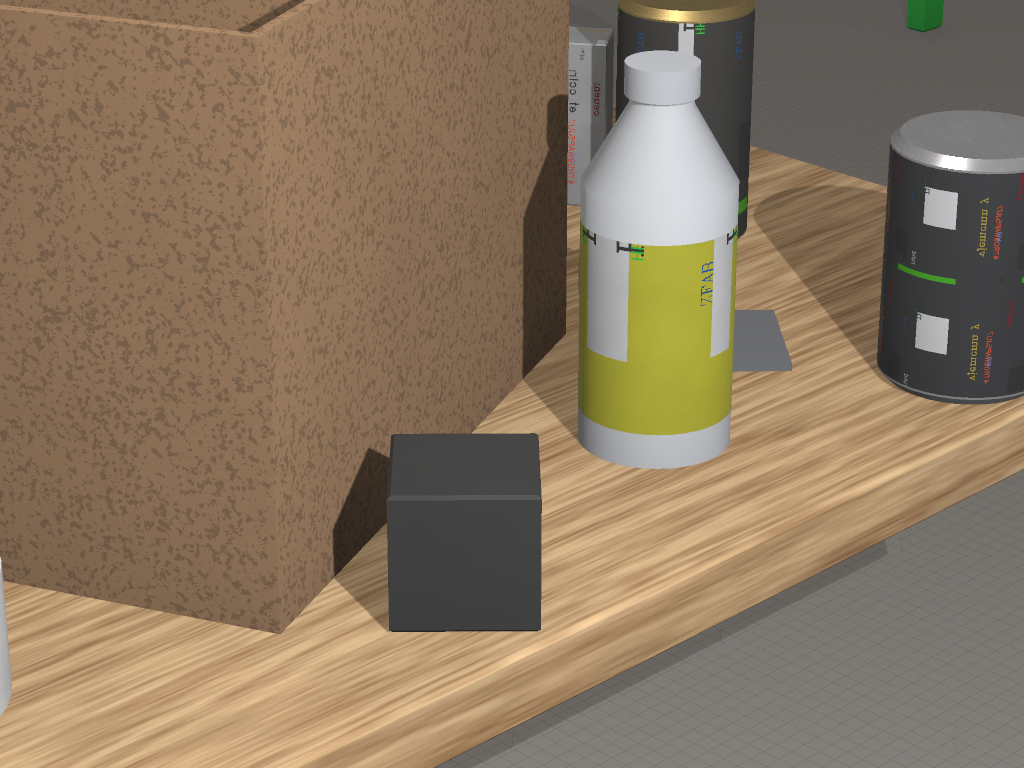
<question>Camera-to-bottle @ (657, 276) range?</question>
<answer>about 1044 mm</answer>
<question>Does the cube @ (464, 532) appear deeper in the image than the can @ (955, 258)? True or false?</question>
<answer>false</answer>
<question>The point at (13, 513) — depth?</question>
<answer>about 975 mm</answer>
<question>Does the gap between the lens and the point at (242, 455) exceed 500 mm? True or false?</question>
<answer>true</answer>
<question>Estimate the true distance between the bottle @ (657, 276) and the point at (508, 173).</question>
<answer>about 96 mm</answer>
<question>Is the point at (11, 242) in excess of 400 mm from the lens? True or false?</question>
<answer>true</answer>
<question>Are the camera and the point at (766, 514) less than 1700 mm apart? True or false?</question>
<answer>true</answer>
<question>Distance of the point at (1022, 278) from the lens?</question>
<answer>about 1113 mm</answer>
